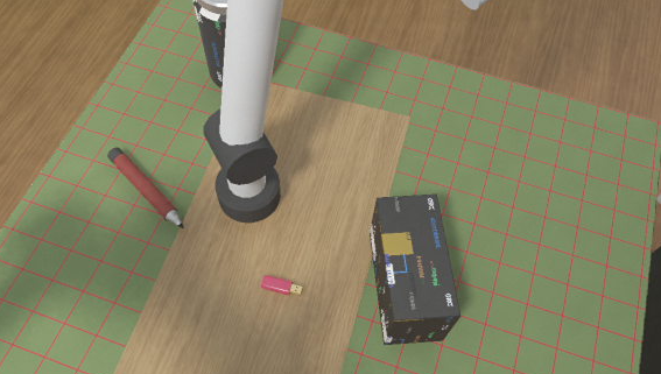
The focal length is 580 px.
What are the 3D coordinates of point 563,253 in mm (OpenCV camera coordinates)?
(259, 74, 640)

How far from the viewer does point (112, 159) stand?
0.667 metres

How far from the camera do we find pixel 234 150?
0.542 meters

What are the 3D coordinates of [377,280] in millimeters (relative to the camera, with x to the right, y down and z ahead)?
(49, 98, 601)

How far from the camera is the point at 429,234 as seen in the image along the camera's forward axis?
55.4 centimetres

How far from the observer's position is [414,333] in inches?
21.67

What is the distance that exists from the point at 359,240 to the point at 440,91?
0.795 ft

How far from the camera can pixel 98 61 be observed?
1637 millimetres

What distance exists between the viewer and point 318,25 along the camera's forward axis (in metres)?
1.733

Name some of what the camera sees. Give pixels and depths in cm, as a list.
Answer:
- plug [280,286]: 59.7 cm
- box [413,270]: 53.4 cm
- marker [145,187]: 64.6 cm

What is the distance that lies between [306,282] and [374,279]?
74 mm

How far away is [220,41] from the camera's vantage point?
2.168 ft

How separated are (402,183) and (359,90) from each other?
0.485 feet

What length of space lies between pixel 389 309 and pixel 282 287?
12.6 cm

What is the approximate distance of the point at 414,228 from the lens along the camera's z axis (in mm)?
557
